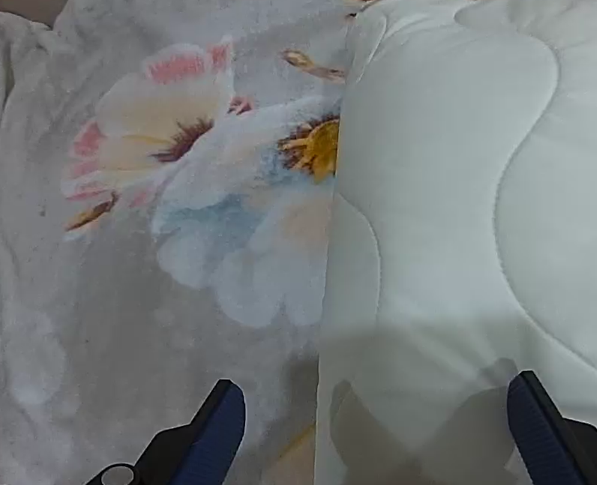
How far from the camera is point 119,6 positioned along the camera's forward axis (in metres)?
0.446

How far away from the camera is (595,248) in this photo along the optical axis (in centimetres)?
9.8

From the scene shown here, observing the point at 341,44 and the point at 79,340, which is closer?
the point at 79,340

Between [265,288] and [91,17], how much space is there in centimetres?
42.0

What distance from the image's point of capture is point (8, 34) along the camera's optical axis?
1.706 feet

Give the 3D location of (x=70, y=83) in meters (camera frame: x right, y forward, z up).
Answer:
(-0.256, 0.440, 0.173)

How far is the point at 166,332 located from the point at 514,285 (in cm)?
20.4

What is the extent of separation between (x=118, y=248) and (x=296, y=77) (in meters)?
0.190

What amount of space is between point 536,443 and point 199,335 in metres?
0.201

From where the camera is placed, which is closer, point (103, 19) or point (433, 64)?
point (433, 64)

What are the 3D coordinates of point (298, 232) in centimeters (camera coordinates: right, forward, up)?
(0.0, 27.4, 0.6)

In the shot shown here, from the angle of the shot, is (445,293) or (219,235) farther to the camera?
(219,235)

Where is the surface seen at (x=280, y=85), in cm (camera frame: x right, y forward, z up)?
(-1.7, 35.7, 12.7)

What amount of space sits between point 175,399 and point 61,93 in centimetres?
37.6

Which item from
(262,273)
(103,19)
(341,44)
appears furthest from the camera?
(103,19)

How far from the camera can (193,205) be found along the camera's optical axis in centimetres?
31.0

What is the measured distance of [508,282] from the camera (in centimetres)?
11.0

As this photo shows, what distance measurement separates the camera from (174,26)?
1.385 ft

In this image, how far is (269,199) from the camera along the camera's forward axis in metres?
0.294

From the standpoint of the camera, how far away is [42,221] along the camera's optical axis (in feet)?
1.173

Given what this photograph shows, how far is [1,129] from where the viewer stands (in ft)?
1.482

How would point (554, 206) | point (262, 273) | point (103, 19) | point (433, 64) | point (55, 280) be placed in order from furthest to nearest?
1. point (103, 19)
2. point (55, 280)
3. point (262, 273)
4. point (433, 64)
5. point (554, 206)

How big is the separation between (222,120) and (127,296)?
0.156 m
